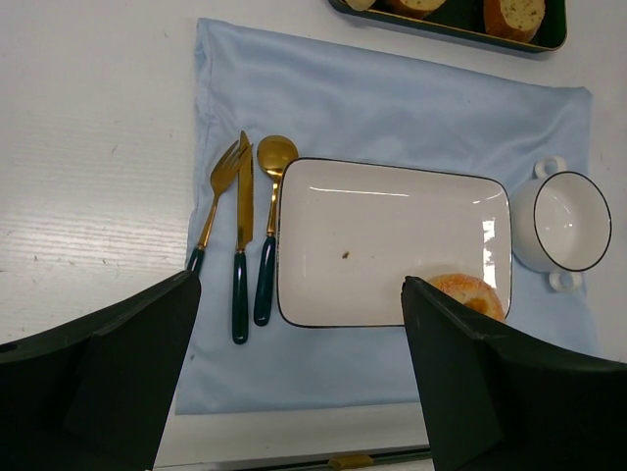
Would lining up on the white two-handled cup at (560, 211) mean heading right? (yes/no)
yes

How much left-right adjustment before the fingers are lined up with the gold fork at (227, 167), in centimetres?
Around 7.5cm to the left.

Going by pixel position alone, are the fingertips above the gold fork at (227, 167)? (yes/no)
No.

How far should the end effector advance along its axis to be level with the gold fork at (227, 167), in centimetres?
19.4cm in the pointing direction.

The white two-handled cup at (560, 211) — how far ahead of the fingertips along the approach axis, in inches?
Looks like 8.9in.

